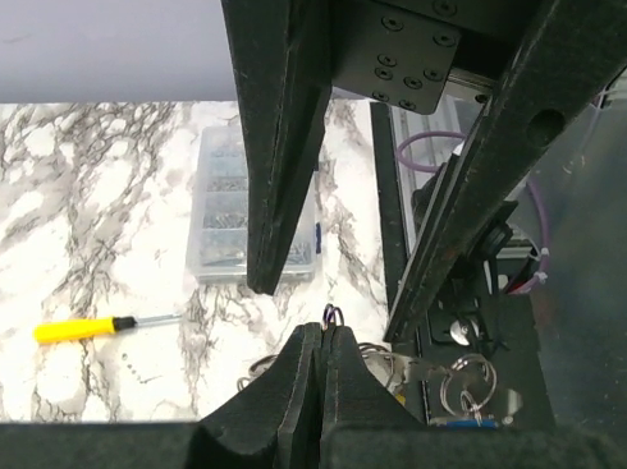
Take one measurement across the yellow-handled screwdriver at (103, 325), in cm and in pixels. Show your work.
Physical span: about 14.5 cm
Edge pixels: (33, 335), (180, 316)
Span in the image = sqrt((180 - 33)^2 + (335 - 316)^2) = 148 px
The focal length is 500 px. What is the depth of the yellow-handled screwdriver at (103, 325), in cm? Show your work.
Depth = focal length * physical span / span in the image = 500 * 14.5 / 148 = 49.0 cm
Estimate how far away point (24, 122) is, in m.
0.66
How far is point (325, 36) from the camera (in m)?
0.14
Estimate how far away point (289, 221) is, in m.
0.16
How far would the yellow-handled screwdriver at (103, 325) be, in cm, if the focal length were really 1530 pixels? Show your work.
Depth = focal length * physical span / span in the image = 1530 * 14.5 / 148 = 149.9 cm
